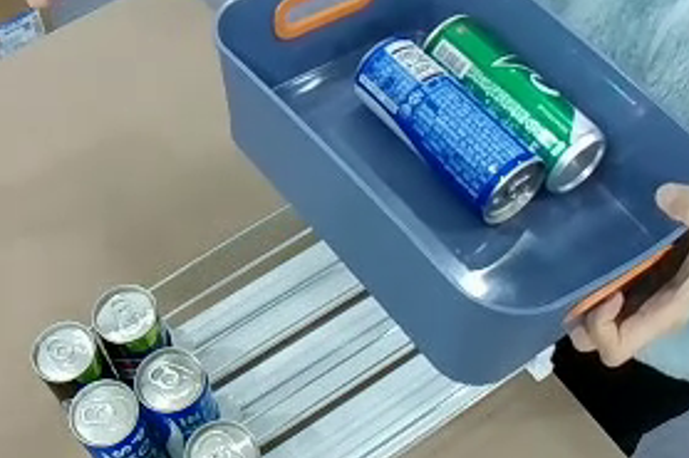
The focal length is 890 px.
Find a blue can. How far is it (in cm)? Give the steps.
Pixel: (402, 85)
Opposite edges: (371, 50), (525, 204)
Apparent size = √((525 − 371)² + (204 − 50)²) = 218 px
Real size ≈ 14.0 cm
Depth = focal length × real size ÷ apparent size = 890 × 14.0 ÷ 218 = 57.2 cm
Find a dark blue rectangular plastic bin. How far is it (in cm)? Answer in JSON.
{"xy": [360, 3], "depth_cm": 58.1}
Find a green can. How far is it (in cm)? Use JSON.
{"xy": [546, 122], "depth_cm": 52.4}
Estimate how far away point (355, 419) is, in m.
0.762
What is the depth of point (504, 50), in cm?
55.8
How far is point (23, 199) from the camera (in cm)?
88.7
